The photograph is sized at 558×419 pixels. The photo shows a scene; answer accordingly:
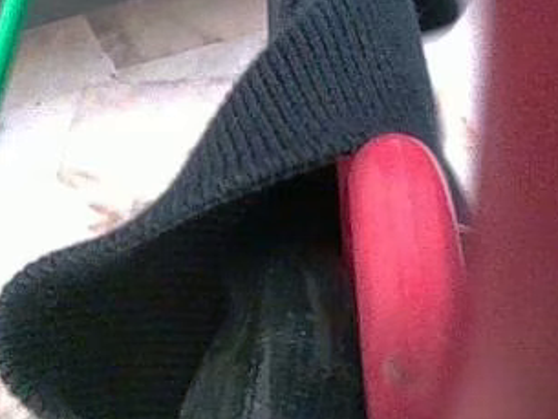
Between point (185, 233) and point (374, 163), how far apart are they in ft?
0.067

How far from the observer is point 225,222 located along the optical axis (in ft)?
0.248

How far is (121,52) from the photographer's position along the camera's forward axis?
1.098 m

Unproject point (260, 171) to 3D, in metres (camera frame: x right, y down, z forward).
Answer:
(-0.002, -0.004, 0.071)

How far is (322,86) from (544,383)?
36mm

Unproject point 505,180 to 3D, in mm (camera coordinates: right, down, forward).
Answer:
(19, -2, 62)

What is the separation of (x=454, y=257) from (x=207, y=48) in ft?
3.378

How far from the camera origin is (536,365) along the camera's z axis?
0.065 metres

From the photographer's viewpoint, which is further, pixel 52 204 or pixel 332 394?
pixel 52 204

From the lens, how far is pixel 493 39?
2.45 inches

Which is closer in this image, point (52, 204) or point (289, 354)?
point (289, 354)

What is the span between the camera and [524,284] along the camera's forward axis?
6.4 cm

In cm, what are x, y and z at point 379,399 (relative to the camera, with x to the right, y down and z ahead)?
(0.9, 1.8, 7.0)

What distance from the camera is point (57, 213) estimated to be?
3.224ft

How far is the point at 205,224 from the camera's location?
7.5 cm

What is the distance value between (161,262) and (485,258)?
3.2 cm

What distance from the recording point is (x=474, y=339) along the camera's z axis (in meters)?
0.070

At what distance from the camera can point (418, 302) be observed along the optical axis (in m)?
0.071
